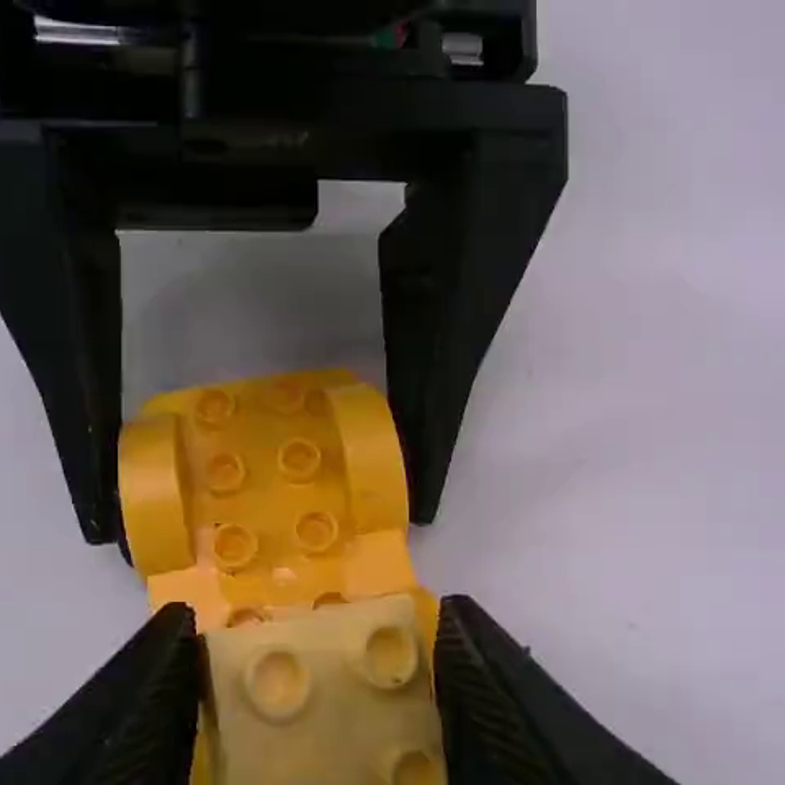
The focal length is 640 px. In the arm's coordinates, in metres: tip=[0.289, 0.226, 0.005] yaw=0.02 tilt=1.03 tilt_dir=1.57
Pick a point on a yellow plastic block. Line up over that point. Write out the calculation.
Yellow plastic block: pixel (319, 695)
Spot straight below the gripper: (320, 641)
Error right in the picture ~ 0.000 m
Error up in the picture ~ -0.008 m
Picture right, in the arm's axes = (cos(yaw), sin(yaw)) = (cos(0.02), sin(0.02)) = (1.000, 0.020)
Picture up, in the arm's axes = (-sin(yaw), cos(yaw)) = (-0.020, 1.000)
Move = error right * picture right + error up * picture up = 0.000 * (1.000, 0.020) + (-0.008) * (-0.020, 1.000) = (0.000, -0.008) m
Target = tip + move = (0.289, 0.226) + (0.000, -0.008) = (0.289, 0.218) m
Distance to move = sqrt(0.000**2 + (-0.008)**2) = 0.008 m
Lined up already (within 0.02 m)? 0.008 < 0.02, so yes
